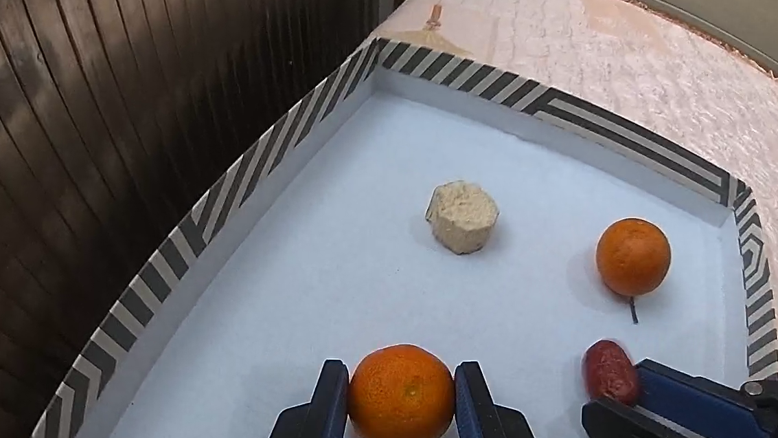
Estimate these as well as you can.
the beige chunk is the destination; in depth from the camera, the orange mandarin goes farther
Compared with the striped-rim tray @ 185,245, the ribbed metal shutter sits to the left in the photo.
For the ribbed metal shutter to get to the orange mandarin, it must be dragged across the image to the right.
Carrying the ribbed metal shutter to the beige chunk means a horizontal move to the right in the frame.
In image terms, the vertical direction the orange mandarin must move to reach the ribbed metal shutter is up.
